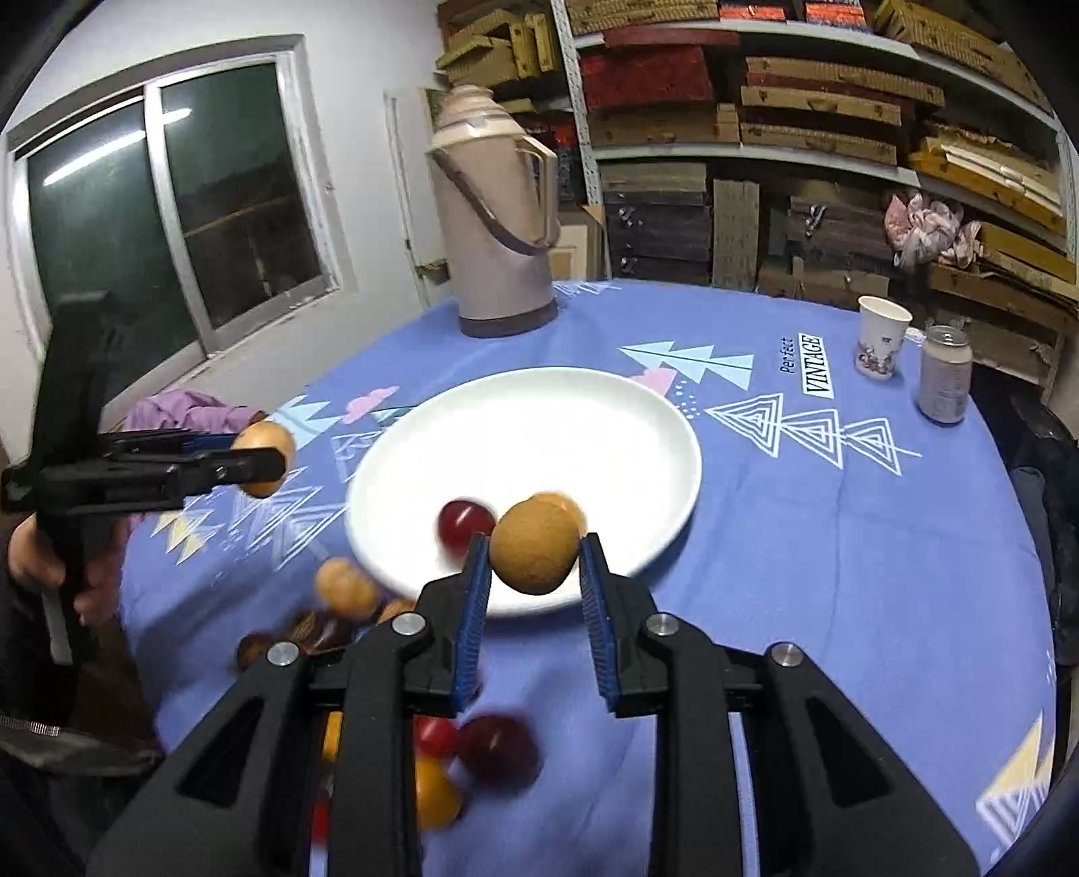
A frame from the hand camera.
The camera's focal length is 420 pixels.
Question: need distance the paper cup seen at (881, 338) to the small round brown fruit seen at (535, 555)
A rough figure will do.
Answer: around 47 cm

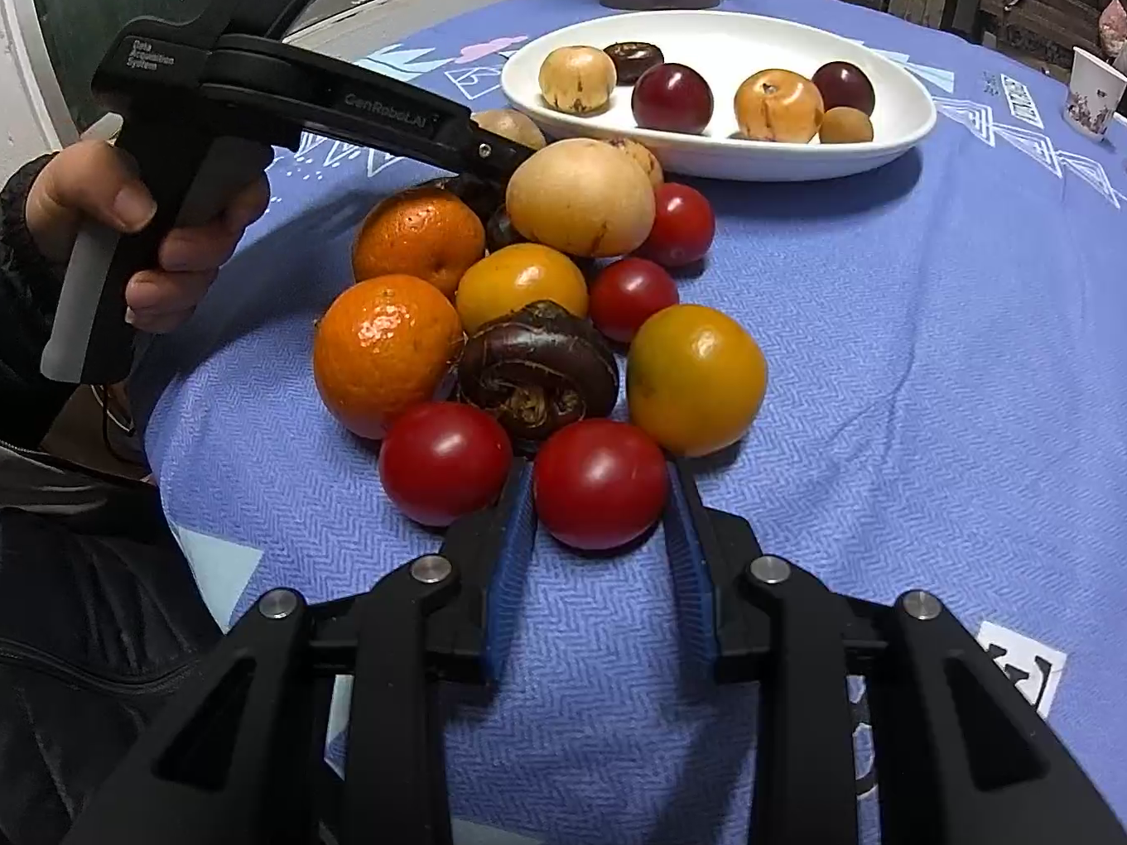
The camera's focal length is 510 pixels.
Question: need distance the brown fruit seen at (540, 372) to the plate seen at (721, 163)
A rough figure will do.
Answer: around 12 cm

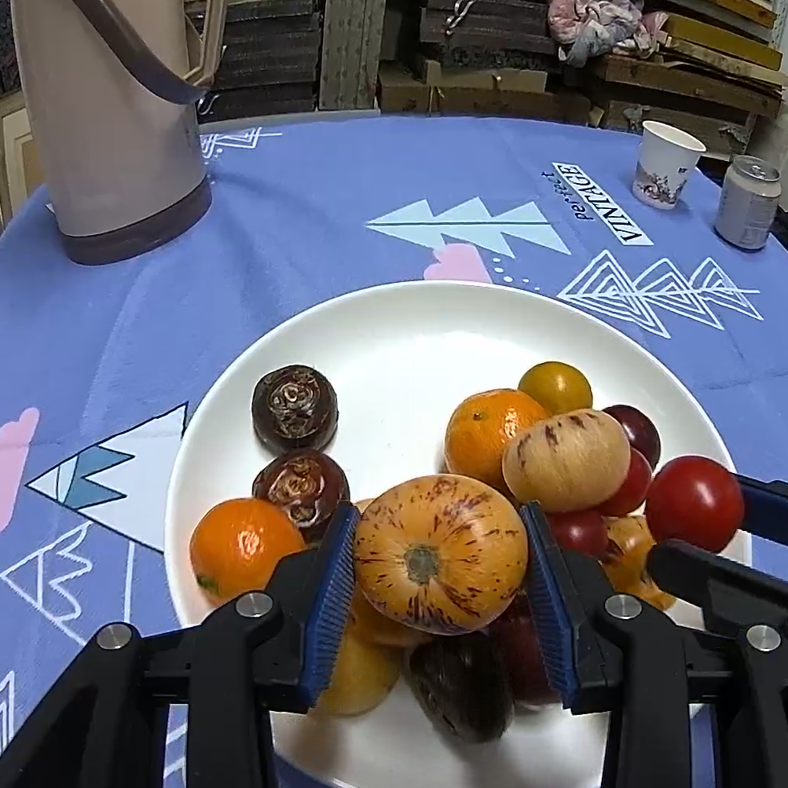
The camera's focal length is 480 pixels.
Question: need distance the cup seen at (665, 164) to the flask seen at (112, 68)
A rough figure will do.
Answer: around 51 cm

